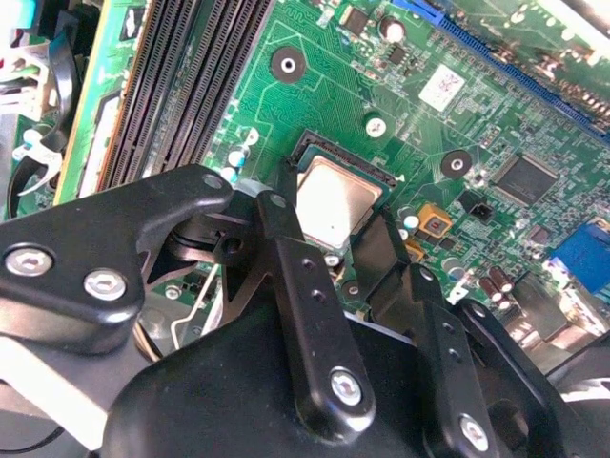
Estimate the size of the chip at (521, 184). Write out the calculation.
True size ~ 1.7 cm
Edges: (512, 198), (537, 162)
Apparent size = sqrt((537 - 512)**2 + (198 - 162)**2) = 44 px
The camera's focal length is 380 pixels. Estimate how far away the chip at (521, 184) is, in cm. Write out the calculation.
Depth = focal length * true size / apparent size = 380 * 1.7 / 44 = 14.7 cm
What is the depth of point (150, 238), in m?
0.08
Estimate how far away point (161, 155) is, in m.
0.14
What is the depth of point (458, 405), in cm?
7.2
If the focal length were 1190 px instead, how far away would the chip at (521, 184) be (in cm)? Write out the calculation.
Depth = focal length * true size / apparent size = 1190 * 1.7 / 44 = 46.0 cm
